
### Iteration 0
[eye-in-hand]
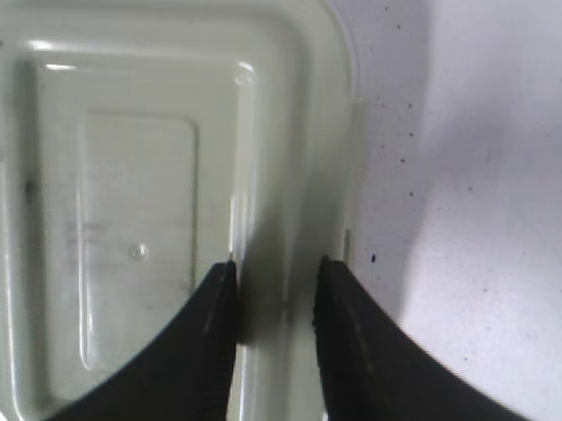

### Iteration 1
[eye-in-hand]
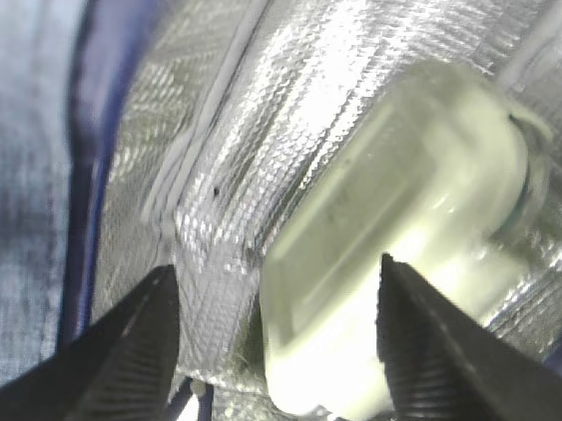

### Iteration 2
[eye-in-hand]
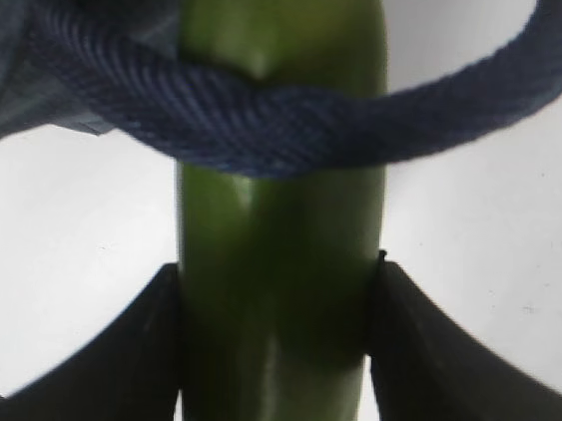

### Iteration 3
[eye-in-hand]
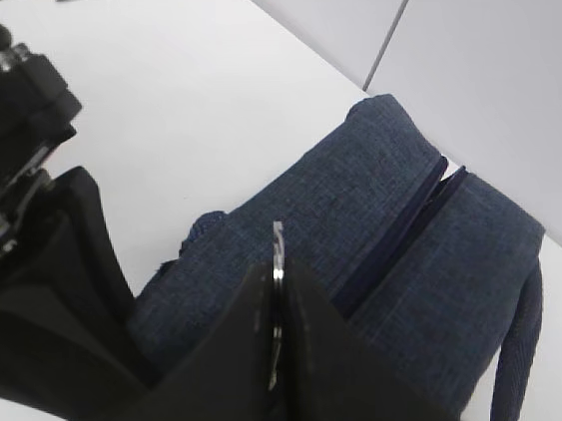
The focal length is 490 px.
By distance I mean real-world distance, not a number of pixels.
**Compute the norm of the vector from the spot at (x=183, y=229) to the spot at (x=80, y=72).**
8.3 inches.

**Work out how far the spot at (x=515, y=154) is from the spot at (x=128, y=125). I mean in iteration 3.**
14.9 inches.

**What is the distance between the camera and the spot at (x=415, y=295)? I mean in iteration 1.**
3.9 inches.

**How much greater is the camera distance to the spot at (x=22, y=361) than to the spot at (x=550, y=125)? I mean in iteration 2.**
2.1 inches.

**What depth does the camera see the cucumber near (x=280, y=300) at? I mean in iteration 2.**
3.8 inches.

